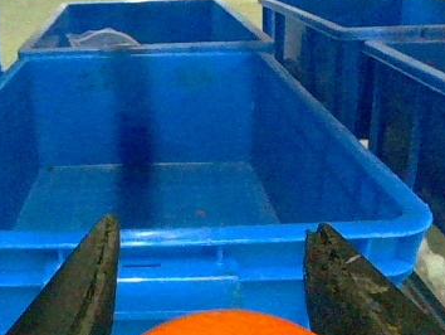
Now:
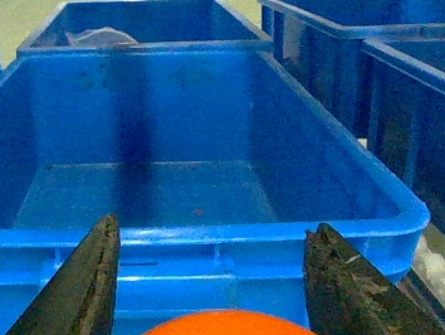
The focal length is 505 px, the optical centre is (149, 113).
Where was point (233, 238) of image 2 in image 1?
[235, 240]
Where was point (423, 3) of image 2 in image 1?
[423, 4]
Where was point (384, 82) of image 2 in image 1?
[385, 83]
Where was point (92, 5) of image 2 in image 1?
[93, 6]
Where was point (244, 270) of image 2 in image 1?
[246, 271]
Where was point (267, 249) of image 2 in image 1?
[269, 251]
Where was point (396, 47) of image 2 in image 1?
[397, 48]
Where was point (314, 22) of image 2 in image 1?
[315, 23]
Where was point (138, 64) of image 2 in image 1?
[140, 66]
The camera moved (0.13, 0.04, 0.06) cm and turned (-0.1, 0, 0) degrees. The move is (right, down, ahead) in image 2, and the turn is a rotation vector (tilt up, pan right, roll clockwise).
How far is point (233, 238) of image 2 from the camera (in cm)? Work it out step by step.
In image 1: (235, 240)
Lens distortion: small
With the camera's turn undone = (235, 240) rotated by (0.1, 0, 0) degrees = (235, 239)
Disparity in x = 235 − 233 = 2 px, too small to triangulate
Depth by eye ≈ 26.4 cm
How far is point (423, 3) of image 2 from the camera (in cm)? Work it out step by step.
In image 1: (423, 4)
Lens distortion: small
With the camera's turn undone = (423, 4) rotated by (0.1, 0, 0) degrees = (423, 3)
Disparity in x = 423 − 423 = 0 px, too small to triangulate
Depth by eye ≈ 105.7 cm
